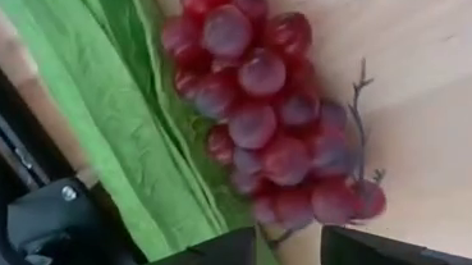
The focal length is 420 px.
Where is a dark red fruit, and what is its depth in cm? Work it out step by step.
Position in the image: (261, 72)
Opposite edges: (245, 91), (279, 57)
Apparent size = √((279 − 245)² + (91 − 57)²) = 48 px
Physical size ≈ 1.7 cm
Distance = focal length × physical size / apparent size = 420 × 1.7 / 48 = 14.9 cm
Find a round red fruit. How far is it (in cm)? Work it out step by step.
Position in the image: (335, 202)
Opposite edges: (312, 201), (358, 201)
Apparent size = 358 − 312 = 46 px
Physical size ≈ 2.0 cm
Distance = focal length × physical size / apparent size = 420 × 2.0 / 46 = 18.3 cm
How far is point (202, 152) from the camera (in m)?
0.194
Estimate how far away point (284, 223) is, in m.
0.189
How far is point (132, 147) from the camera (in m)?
0.187
